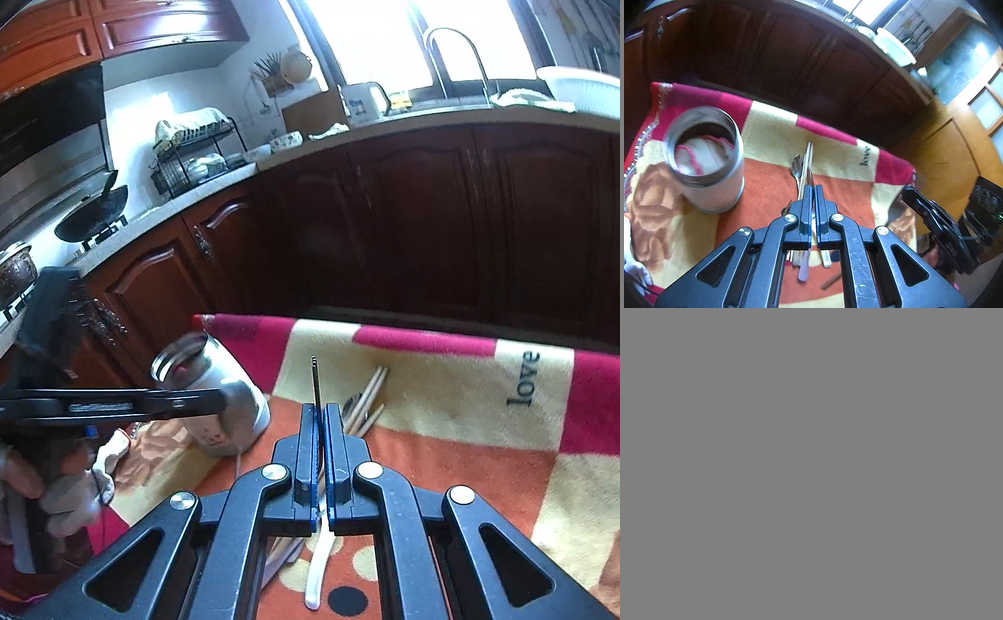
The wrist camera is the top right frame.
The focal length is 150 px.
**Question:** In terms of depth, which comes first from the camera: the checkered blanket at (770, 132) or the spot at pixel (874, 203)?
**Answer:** The closer one is the checkered blanket at (770, 132).

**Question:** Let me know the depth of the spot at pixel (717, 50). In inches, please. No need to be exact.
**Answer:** The camera is 23in from the spot at pixel (717, 50).

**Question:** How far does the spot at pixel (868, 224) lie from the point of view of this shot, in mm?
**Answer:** Depth: 310mm.

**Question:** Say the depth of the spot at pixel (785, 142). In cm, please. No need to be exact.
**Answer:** 28cm from the camera.

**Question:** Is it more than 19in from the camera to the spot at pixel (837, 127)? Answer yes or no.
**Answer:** yes

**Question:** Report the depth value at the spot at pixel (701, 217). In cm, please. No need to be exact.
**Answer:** That's 16cm.

